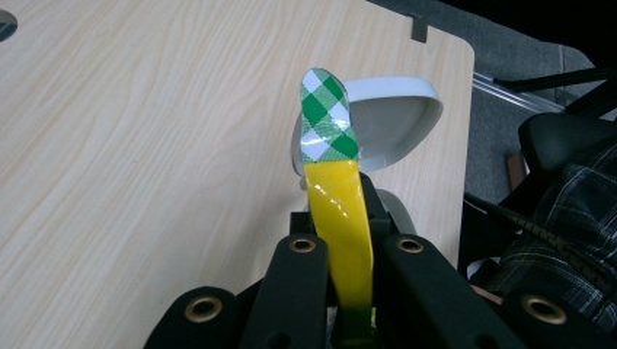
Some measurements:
**quick one: x, y, z of the lid from the camera in cm? axes x right, y up, z backward.**
4.7, 3.1, -17.3

**Relative to the camera, what is the 3D location of the green-and-white checked top strip? Give three values in cm along the axes x right, y up, z backward.**
0.5, 0.9, -8.6

